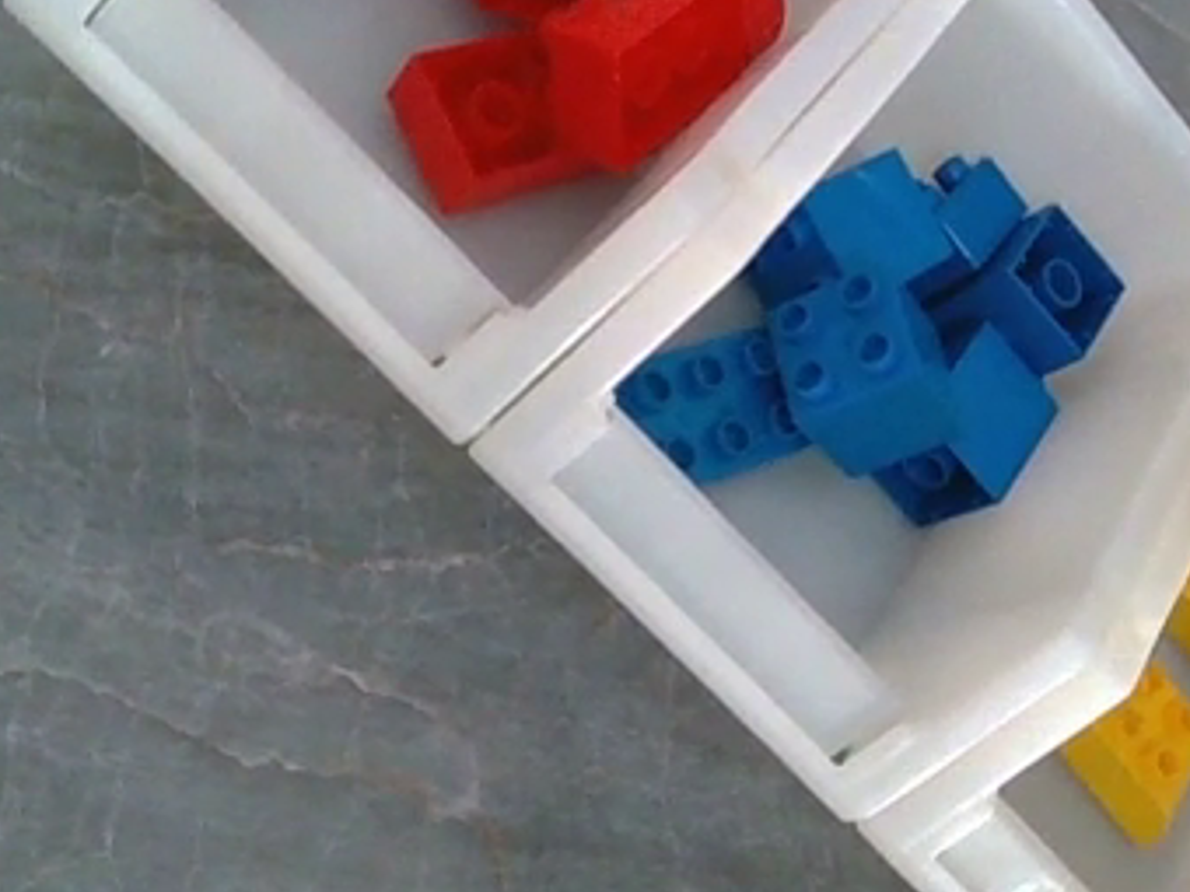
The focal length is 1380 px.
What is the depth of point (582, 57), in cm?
28.9
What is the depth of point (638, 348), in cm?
26.6
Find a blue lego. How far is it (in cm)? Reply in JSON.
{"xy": [708, 400], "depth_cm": 32.0}
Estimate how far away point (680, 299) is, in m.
0.262
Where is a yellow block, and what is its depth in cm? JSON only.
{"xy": [1142, 750], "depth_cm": 36.9}
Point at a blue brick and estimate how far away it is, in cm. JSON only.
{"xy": [1002, 407], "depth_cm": 35.2}
